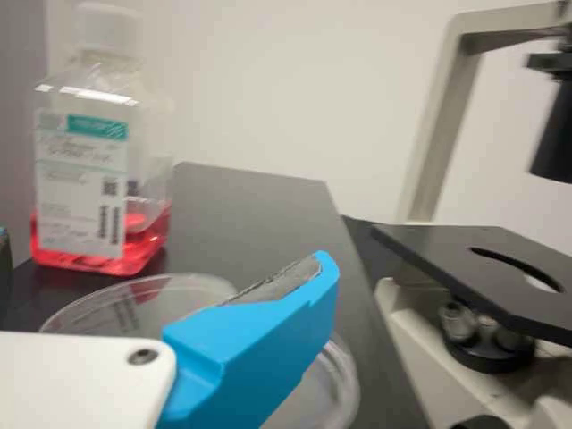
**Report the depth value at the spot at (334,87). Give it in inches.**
38.5 in

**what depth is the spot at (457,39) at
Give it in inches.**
14.7 in

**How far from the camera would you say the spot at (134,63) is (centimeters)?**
24.8 cm

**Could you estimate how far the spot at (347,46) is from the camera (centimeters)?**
94.7 cm

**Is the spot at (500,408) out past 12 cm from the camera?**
yes

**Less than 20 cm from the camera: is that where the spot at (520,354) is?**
no

